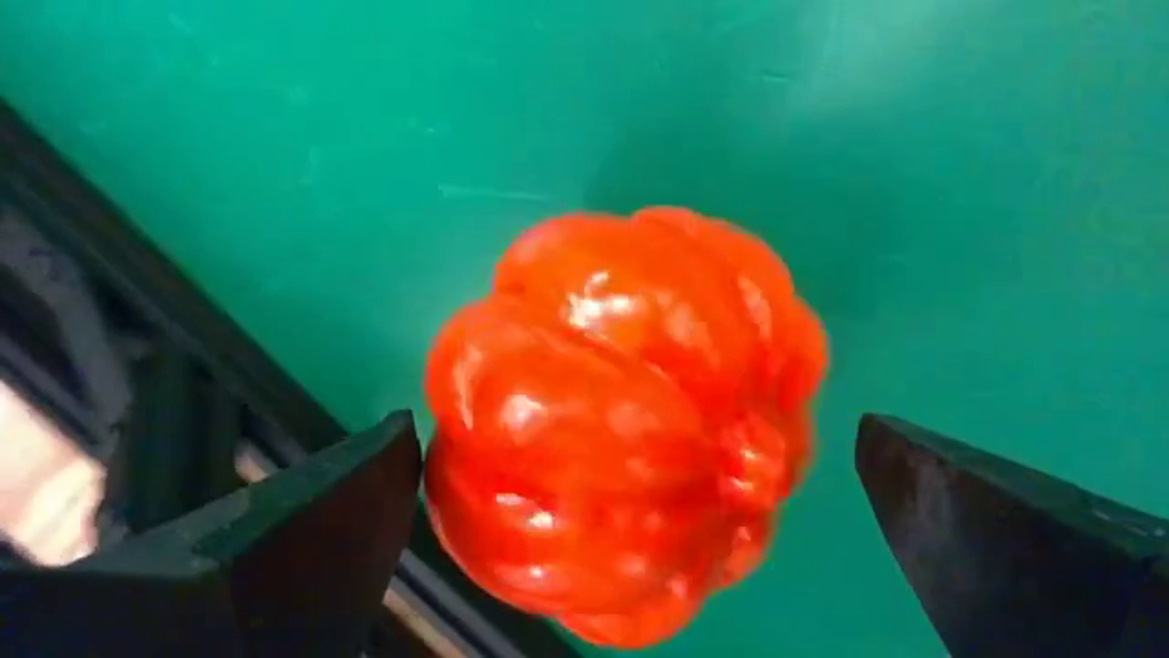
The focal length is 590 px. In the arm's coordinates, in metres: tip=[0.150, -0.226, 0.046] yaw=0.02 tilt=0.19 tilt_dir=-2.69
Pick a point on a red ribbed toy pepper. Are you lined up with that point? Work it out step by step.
Red ribbed toy pepper: at (621, 421)
Spot straight below the gripper: (644, 437)
Offset right in the picture ≈ -0.002 m
Offset up in the picture ≈ 0.014 m
Picture right, in the arm's axes = (cos(yaw), sin(yaw)) = (cos(0.02), sin(0.02)) = (1.000, 0.020)
Picture up, in the arm's axes = (-sin(yaw), cos(yaw)) = (-0.020, 1.000)
Move = offset right × picture right + offset up × picture up = -0.002 × (1.000, 0.020) + 0.014 × (-0.020, 1.000) = (-0.002, 0.014) m
New position = tip + move = (0.150, -0.226) + (-0.002, 0.014) = (0.148, -0.212) m
Distance to move = √((-0.002)² + 0.014²) = 0.014 m
Lined up (within 0.02 m)? 0.014 < 0.02, so yes
